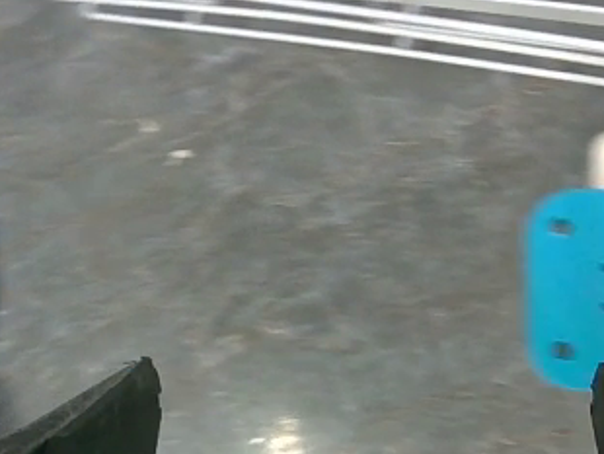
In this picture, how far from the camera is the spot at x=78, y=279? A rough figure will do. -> 414 millimeters
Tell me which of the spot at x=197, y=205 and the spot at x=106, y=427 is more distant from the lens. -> the spot at x=197, y=205
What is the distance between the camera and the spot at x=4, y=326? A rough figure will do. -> 421 millimeters
